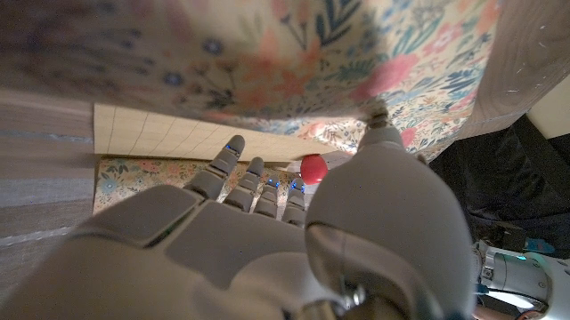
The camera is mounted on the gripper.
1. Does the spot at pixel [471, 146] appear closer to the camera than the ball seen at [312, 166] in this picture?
no
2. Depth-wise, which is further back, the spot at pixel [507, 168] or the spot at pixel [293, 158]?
spot at pixel [507, 168]
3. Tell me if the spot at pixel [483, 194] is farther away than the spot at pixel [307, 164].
yes
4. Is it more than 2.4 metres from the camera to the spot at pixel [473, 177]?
no
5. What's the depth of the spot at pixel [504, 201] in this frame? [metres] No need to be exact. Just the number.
0.93
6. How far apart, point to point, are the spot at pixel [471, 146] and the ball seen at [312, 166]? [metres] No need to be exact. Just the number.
1.03
